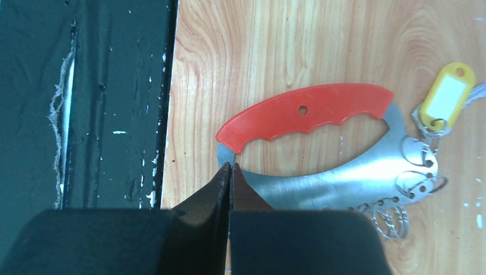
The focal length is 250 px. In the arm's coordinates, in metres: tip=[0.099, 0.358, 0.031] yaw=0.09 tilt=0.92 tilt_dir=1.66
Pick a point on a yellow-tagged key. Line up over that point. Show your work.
Yellow-tagged key: pixel (444, 101)
Going straight down, the gripper lands at: (232, 166)
Offset right in the image ≈ 0.139 m
Offset up in the image ≈ 0.043 m
Image right, in the arm's axes = (cos(yaw), sin(yaw)) = (cos(0.09), sin(0.09)) = (0.996, 0.090)
Image up, in the arm's axes = (-sin(yaw), cos(yaw)) = (-0.090, 0.996)
Move = offset right × image right + offset up × image up = 0.139 × (0.996, 0.090) + 0.043 × (-0.090, 0.996) = (0.135, 0.055) m
Target = tip + move = (0.099, 0.358) + (0.135, 0.055) = (0.234, 0.413) m
Distance to move = √(0.135² + 0.055²) = 0.146 m
Already lined up (within 0.02 m)? 0.146 ≥ 0.02, so no
